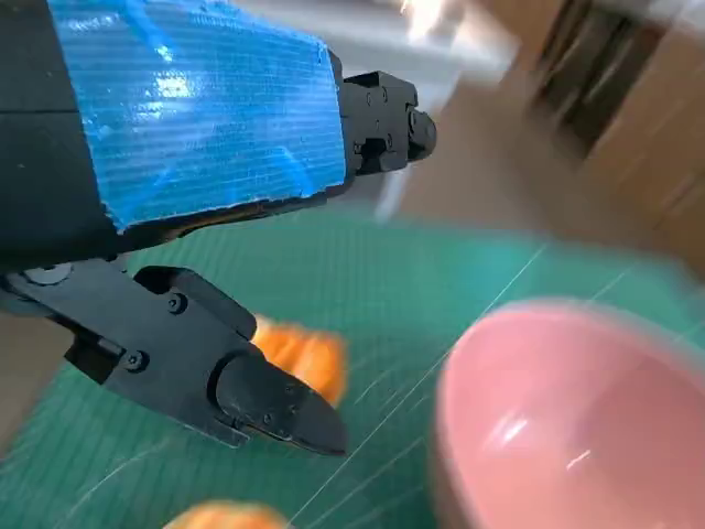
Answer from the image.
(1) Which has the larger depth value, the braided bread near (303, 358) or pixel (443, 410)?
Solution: I'd go with the braided bread near (303, 358).
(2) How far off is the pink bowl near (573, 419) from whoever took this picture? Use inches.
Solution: Roughly 11.3 in from the viewpoint.
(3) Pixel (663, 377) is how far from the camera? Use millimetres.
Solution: Approximately 262 mm.
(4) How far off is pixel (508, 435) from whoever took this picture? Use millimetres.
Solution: Roughly 280 mm.
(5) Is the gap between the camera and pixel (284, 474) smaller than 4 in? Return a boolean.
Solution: false
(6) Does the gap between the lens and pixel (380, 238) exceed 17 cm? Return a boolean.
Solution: true
